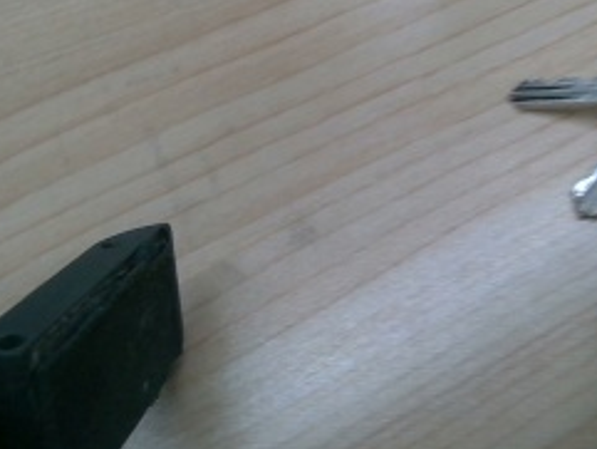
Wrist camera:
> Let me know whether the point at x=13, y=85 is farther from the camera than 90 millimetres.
Yes
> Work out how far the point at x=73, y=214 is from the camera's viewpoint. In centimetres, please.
The depth is 11.9 centimetres.
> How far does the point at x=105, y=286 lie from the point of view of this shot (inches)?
Looks like 2.8 inches.
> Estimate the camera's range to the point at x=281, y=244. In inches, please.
4.3 inches, roughly.
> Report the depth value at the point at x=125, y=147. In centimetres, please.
12.5 centimetres, roughly.
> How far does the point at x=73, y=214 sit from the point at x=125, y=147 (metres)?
About 0.018 metres apart.
